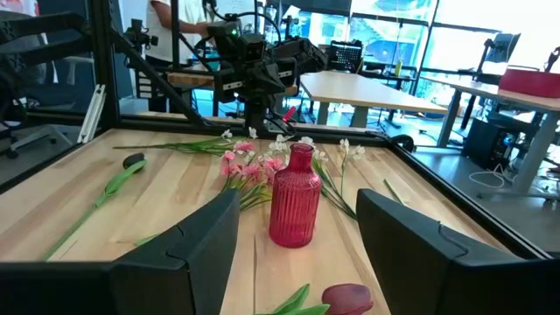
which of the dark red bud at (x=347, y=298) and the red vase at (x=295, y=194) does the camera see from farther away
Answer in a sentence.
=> Looking at the dark red bud at (x=347, y=298) and the red vase at (x=295, y=194), the one further back is the red vase.
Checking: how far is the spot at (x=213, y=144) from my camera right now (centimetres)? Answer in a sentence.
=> The camera is separated from the spot at (x=213, y=144) by 65 centimetres.
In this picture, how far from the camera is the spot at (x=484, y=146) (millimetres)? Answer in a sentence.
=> Relative to the camera, the spot at (x=484, y=146) sits at a depth of 3002 millimetres.
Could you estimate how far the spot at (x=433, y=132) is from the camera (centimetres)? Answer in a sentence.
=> The camera sees the spot at (x=433, y=132) at a depth of 373 centimetres.
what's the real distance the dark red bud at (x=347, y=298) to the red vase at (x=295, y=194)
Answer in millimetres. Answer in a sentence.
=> The actual distance between the dark red bud at (x=347, y=298) and the red vase at (x=295, y=194) is close to 122 millimetres.
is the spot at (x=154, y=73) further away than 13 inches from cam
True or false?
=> true
